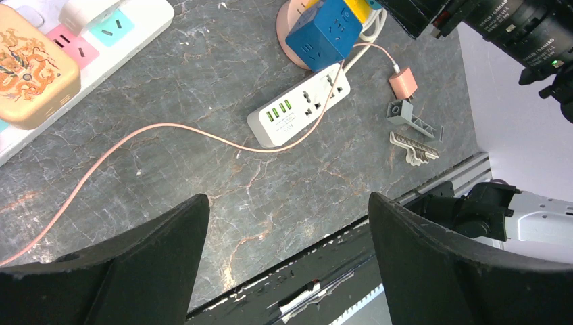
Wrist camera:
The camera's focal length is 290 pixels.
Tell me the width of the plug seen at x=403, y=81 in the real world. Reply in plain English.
Close to 1.7 inches.

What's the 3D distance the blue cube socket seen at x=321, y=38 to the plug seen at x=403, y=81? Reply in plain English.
Straight line: 9.4 inches.

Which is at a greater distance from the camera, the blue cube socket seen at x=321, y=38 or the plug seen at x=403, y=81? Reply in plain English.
The plug is farther.

